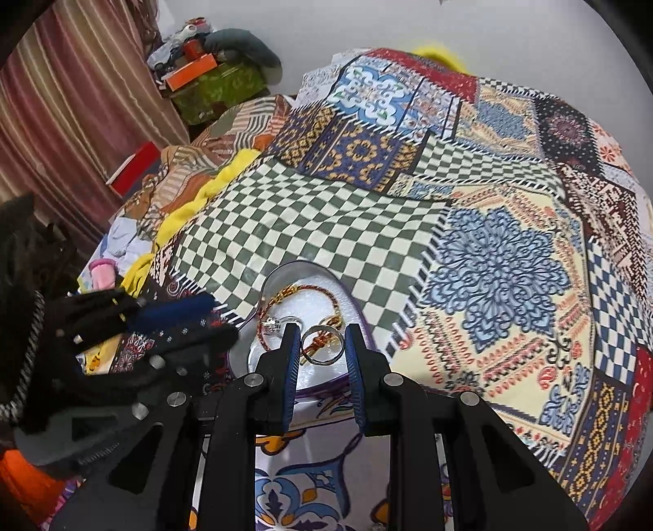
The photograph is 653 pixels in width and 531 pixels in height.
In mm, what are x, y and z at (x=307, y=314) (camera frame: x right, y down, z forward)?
(-7, 31, 173)

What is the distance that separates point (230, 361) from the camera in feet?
0.52

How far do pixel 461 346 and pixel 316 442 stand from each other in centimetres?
11.1

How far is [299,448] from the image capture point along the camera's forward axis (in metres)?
0.12

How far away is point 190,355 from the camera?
0.11 metres

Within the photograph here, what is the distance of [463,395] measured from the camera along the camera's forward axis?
6.4 cm

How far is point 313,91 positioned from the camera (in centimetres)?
37.3

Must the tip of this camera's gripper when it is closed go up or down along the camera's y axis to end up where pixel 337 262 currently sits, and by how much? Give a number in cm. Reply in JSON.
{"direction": "up", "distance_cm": 4.3}

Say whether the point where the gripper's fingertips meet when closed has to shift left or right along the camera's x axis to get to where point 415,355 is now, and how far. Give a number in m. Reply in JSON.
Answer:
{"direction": "right", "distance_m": 0.064}

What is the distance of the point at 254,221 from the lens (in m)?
0.25

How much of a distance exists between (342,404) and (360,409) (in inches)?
3.49

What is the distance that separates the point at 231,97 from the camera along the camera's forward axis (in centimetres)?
111.2

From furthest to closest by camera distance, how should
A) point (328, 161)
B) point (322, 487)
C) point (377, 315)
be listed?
point (328, 161), point (377, 315), point (322, 487)

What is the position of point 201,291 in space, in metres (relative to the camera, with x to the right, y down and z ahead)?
(-0.114, 0.021, 0.229)

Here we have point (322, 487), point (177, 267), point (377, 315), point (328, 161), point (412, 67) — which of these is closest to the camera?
point (322, 487)

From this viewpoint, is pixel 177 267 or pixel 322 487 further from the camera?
pixel 177 267

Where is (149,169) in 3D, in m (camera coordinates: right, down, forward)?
(-0.704, -0.419, 0.820)

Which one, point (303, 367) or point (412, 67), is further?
point (412, 67)

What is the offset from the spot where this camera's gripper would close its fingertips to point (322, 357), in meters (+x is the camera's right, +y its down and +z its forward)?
(0.002, 0.018, 0.023)

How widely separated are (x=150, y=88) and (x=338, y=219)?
66.96 inches

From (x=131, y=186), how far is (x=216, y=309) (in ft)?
3.31

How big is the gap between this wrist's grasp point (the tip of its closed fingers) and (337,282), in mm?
51

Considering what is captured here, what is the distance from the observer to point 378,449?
110 mm

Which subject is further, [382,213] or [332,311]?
[382,213]

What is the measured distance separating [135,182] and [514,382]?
1237mm

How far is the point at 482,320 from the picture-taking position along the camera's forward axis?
14.7cm

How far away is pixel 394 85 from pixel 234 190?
0.31 m
